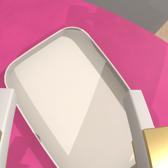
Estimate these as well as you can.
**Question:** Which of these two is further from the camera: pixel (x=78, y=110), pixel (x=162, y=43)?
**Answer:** pixel (x=162, y=43)

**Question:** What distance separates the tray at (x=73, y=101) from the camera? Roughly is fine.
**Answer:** about 23 centimeters

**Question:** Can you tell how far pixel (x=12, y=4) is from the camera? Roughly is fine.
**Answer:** about 26 centimeters

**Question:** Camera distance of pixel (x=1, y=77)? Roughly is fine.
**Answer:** about 24 centimeters

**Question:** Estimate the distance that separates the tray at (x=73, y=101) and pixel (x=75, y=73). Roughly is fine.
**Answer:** about 5 centimeters

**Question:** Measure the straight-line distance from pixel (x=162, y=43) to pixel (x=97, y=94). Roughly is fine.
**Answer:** about 17 centimeters

